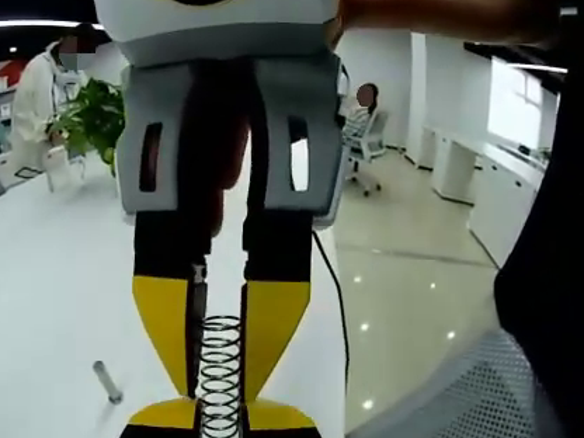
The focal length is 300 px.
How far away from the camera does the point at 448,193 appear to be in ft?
10.916

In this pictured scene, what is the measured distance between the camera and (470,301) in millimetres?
1766

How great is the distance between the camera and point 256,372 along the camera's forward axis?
0.296 ft

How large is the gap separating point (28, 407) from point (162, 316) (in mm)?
285

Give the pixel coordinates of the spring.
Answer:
(221, 379)

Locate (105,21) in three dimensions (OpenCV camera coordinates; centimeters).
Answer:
(-5.4, -6.8, 6.7)

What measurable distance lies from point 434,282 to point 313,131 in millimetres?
2129

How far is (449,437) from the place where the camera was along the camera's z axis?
0.145 metres

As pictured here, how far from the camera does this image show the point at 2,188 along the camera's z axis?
1464 millimetres

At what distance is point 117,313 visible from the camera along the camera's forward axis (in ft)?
1.062

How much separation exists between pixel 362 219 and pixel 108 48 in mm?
5778

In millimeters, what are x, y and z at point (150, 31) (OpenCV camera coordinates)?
(-41, -64, 76)

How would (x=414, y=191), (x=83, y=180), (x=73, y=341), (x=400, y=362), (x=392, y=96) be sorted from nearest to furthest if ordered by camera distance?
1. (x=73, y=341)
2. (x=83, y=180)
3. (x=400, y=362)
4. (x=414, y=191)
5. (x=392, y=96)

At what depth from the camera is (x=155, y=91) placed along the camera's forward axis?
9.6cm

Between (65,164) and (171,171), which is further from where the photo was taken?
(65,164)

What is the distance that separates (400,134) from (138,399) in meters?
5.753

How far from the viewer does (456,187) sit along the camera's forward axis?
10.785ft

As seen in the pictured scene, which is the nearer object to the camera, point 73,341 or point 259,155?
point 259,155
